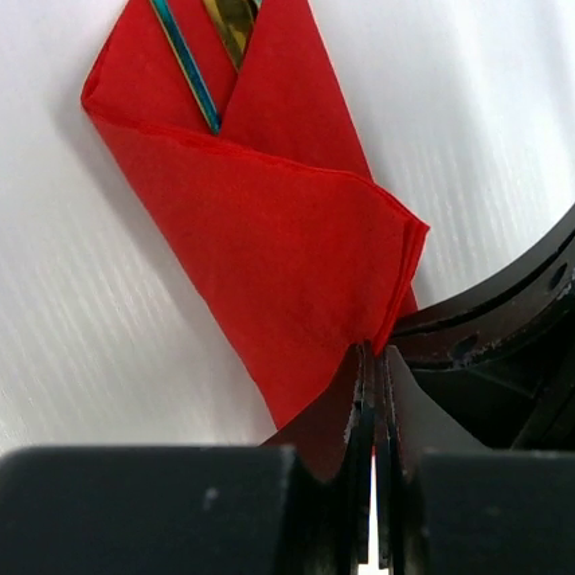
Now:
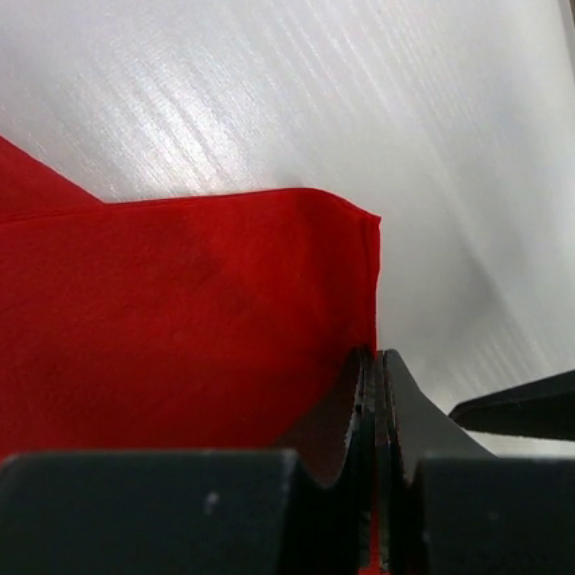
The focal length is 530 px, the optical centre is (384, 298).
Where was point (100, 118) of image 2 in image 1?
[392, 98]
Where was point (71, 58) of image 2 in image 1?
[391, 67]
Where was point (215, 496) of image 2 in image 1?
on the gripper
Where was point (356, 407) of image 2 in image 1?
on the gripper
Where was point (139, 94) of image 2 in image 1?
[412, 94]
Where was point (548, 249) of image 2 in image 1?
out of view
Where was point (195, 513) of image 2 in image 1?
on the gripper
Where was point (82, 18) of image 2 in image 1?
[402, 52]
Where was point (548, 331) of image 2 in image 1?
out of view
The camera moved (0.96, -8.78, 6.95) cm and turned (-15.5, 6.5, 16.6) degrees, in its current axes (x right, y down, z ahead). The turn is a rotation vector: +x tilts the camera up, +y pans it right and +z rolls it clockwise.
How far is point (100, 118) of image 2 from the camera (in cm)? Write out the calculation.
In image 1: (392, 98)
Lens distortion: small
Without the rotation = (392, 98) rotated by (15.5, -6.5, -16.6) degrees = (238, -74)
Shift in y = -74 − 118 = -192 px
Pixels from centre = -74 − 298 = -372 px
Depth = (focal length × move down − pixels from centre × move ahead) / shift = (530 × (-8.78) − (-372) × 6.95) / (-192) = (-4653.4 − (-2585.4)) / (-192) = -2068 / (-192) = 10.8 cm
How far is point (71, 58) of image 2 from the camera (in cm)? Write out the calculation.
In image 1: (391, 67)
Lens distortion: small
Without the rotation = (391, 67) rotated by (15.5, -6.5, -16.6) degrees = (224, -115)
Shift in y = -115 − 58 = -173 px
Pixels from centre = -115 − 298 = -413 px
Depth = (focal length × move down − pixels from centre × move ahead) / shift = (530 × (-8.78) − (-413) × 6.95) / (-173) = (-4653.4 − (-2870.35)) / (-173) = -1783.05 / (-173) = 10.3 cm
